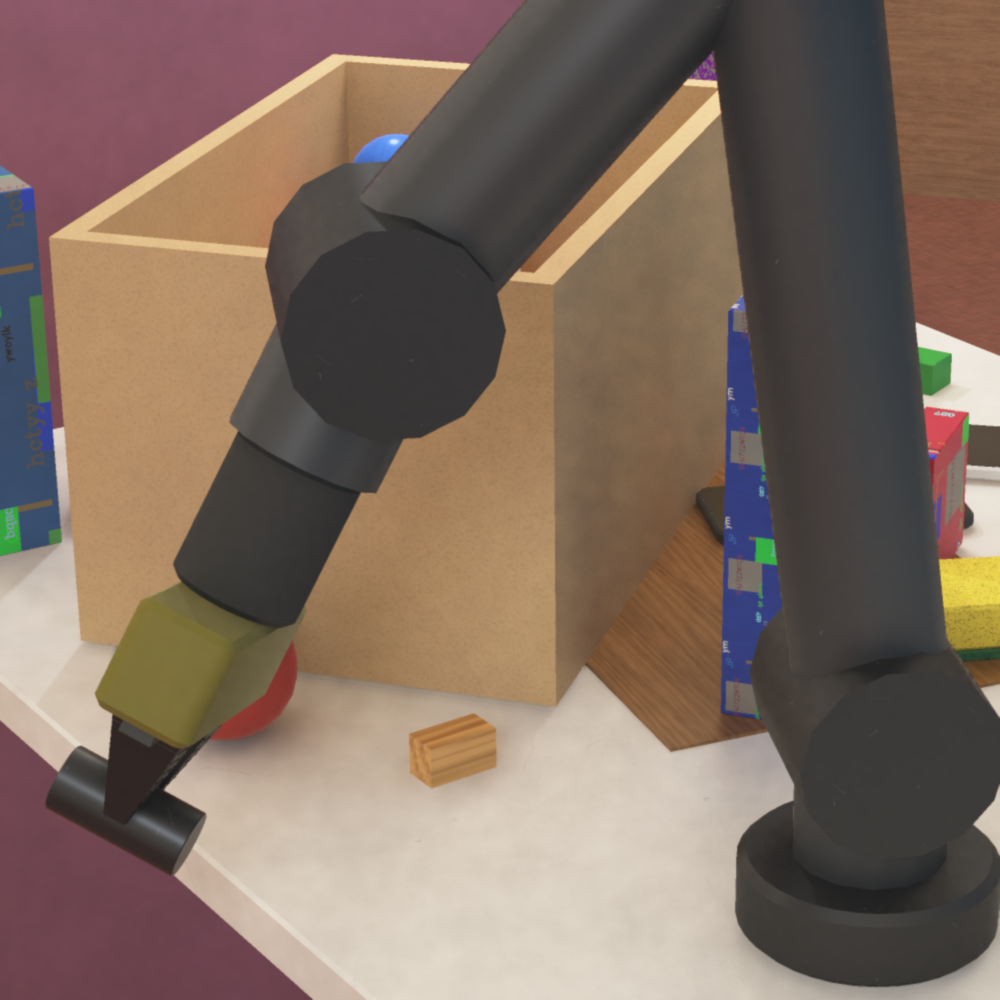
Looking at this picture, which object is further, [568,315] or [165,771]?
[568,315]

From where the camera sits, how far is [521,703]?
1415mm

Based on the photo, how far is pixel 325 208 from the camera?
3.623ft

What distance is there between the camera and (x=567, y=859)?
1273 mm

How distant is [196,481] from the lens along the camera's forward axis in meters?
1.424

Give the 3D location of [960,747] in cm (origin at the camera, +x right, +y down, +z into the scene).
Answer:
(18.5, 9.9, 114.1)

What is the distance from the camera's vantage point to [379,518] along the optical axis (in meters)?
1.399

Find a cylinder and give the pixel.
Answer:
(147, 829)

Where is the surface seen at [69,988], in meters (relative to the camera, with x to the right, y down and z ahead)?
(-0.340, 0.386, 2.246)

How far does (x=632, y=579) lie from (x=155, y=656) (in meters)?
0.493

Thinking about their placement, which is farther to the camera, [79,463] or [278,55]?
[278,55]

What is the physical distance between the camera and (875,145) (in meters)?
1.059

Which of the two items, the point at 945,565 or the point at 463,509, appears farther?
the point at 945,565

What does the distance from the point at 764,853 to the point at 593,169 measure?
316mm

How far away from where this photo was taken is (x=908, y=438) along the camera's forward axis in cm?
110.8

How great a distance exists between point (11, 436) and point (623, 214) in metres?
0.377

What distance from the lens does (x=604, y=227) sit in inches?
55.16

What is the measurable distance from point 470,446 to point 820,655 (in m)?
0.280
